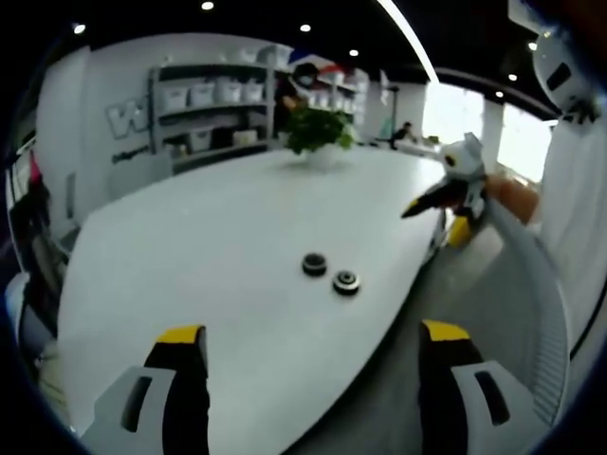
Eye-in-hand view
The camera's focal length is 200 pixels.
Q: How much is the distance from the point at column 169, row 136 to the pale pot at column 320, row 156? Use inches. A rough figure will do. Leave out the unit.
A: 84
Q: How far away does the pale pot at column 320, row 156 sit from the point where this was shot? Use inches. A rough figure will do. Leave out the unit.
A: 36
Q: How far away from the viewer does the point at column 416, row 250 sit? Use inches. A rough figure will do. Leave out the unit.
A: 15
